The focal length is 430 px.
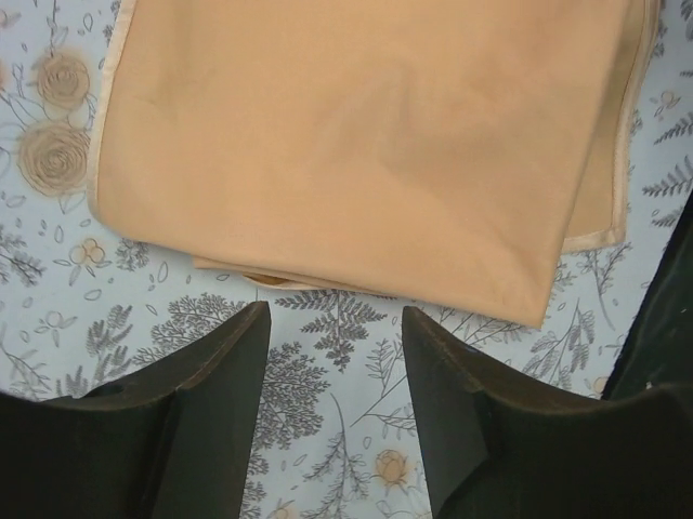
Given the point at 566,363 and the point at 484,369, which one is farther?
the point at 566,363

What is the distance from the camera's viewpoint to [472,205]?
0.221 metres

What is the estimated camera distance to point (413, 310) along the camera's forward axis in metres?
0.139

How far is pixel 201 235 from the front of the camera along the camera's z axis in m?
0.208

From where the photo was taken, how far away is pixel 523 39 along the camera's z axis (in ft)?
0.694

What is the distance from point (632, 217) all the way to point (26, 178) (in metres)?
0.339

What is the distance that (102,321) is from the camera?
22.6 centimetres

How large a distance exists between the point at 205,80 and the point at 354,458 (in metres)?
0.221

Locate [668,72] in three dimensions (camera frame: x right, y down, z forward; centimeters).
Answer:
(19.4, -11.2, 24.6)

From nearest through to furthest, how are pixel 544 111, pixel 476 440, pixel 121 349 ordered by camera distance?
pixel 476 440 < pixel 544 111 < pixel 121 349

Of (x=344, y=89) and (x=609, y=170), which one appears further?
(x=609, y=170)

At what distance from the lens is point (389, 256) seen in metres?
0.219

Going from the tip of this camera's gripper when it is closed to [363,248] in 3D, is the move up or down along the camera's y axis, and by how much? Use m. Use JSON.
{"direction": "up", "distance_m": 0.026}

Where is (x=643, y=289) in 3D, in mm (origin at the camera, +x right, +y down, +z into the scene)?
(182, 15, 250)

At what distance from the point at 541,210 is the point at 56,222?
0.831 ft

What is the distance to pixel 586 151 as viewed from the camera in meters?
0.210

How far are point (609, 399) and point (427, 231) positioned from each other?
0.506ft

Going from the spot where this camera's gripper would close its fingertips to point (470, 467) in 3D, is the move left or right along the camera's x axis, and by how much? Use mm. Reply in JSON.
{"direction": "right", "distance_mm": 24}

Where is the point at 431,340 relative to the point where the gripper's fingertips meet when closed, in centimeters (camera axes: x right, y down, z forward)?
(2.5, 0.1, -4.2)

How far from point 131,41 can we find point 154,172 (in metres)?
0.073

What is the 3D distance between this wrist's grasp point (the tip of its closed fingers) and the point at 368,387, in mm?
105

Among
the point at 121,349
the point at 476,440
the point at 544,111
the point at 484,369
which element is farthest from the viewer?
the point at 121,349

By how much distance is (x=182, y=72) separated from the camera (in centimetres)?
21.9

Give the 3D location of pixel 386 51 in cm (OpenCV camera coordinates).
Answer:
(2.6, -11.3, 22.6)

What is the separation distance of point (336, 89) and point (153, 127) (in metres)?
0.094

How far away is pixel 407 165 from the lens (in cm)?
22.3

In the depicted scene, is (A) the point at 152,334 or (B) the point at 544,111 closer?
(B) the point at 544,111
